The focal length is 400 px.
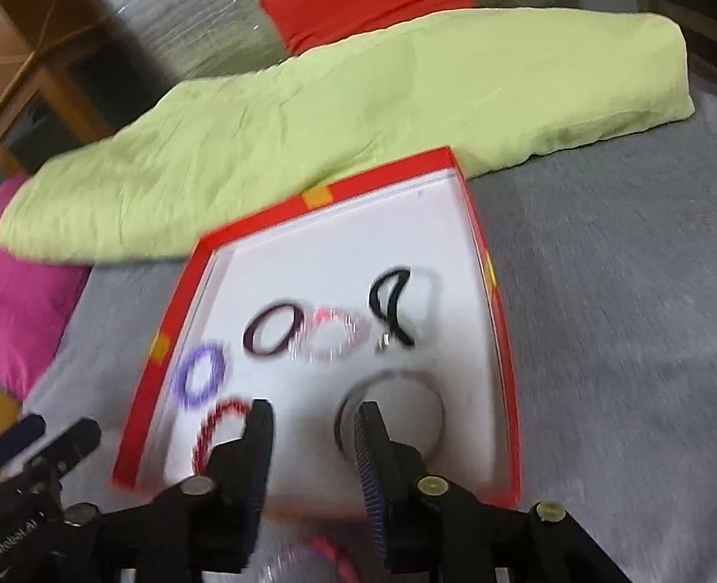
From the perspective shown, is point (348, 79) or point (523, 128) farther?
point (348, 79)

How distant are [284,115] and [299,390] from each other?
28.3 centimetres

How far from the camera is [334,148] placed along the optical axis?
0.34 meters

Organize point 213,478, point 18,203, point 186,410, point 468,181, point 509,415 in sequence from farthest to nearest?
point 18,203 → point 468,181 → point 186,410 → point 509,415 → point 213,478

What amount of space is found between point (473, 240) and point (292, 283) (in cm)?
14.5

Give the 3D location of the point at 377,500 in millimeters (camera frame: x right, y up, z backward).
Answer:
(5, -47, -80)

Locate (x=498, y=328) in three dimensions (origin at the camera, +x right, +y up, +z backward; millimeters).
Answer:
(74, -19, -197)

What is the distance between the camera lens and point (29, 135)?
2.327 ft

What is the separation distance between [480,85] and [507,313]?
211mm

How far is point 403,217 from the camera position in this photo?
308mm

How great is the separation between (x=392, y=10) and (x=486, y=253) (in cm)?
63.8

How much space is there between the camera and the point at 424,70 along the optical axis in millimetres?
343

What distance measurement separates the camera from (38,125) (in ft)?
2.27

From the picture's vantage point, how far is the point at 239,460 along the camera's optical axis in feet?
0.29

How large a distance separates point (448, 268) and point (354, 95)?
0.21 m

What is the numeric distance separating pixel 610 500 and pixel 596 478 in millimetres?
14

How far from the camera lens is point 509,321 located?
22.1cm

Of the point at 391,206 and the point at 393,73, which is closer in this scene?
the point at 391,206

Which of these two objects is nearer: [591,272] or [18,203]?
[591,272]

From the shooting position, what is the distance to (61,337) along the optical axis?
453mm

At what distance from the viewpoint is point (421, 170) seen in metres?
0.32

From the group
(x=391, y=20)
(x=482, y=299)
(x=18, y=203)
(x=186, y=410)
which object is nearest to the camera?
(x=482, y=299)

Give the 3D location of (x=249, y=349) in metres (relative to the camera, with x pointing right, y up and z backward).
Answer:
(-0.079, -0.043, -0.279)
